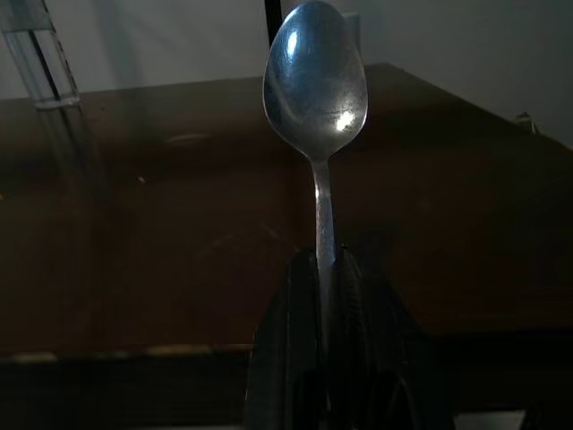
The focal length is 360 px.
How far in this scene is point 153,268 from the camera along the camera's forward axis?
16.7 cm

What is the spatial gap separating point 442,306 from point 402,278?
0.02 m

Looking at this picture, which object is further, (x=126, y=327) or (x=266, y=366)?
(x=126, y=327)

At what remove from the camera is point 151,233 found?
197mm

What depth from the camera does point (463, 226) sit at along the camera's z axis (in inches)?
6.84

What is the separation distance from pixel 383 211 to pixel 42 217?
0.610 ft

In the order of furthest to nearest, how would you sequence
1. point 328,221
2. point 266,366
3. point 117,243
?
point 117,243, point 328,221, point 266,366

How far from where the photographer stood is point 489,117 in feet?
1.11

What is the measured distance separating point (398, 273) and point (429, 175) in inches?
4.32

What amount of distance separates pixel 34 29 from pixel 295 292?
0.68m

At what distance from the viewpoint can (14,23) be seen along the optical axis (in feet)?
1.79

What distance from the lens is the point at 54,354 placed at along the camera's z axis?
0.13 meters

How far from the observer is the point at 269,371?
7.1 cm

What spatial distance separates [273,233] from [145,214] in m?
0.08

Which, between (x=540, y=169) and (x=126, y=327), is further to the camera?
(x=540, y=169)

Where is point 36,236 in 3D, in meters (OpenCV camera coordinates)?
(-0.133, 0.014, 0.193)

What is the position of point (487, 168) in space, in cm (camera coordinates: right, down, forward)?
(12.9, -2.7, 23.4)

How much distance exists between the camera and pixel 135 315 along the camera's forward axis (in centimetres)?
13.9

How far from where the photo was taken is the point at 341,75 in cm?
13.1

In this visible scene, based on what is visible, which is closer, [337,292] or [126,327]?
[337,292]

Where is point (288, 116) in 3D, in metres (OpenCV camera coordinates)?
(0.001, -0.035, 0.135)

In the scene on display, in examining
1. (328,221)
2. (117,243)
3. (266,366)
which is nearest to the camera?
(266,366)

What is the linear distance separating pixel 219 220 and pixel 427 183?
0.409ft
